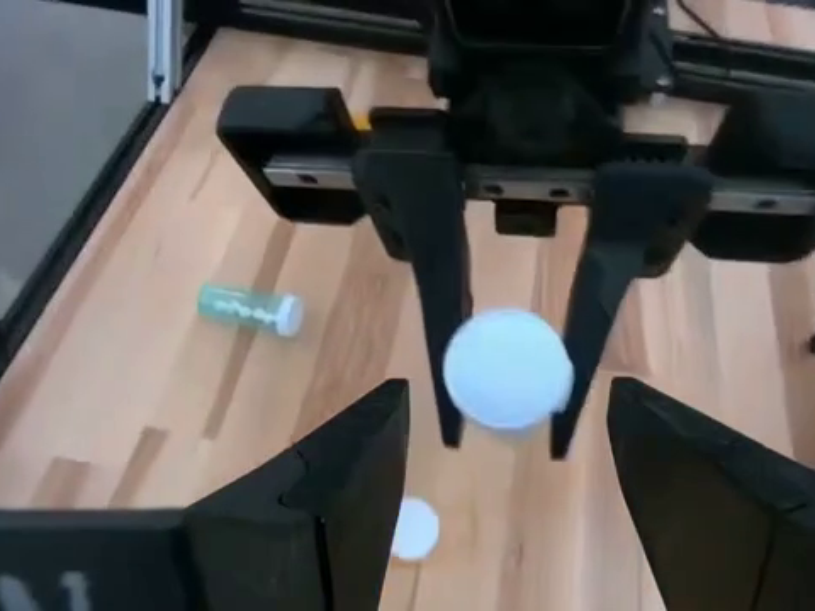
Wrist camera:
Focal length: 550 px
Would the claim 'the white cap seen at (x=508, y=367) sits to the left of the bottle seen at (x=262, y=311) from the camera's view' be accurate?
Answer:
no
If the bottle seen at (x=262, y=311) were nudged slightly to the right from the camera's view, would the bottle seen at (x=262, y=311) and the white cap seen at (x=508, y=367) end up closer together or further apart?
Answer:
closer together
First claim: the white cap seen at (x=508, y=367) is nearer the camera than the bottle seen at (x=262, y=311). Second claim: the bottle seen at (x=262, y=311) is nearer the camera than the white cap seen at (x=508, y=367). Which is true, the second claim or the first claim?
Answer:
the first claim
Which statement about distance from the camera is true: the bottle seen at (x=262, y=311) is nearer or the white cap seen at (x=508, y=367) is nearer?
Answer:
the white cap is nearer
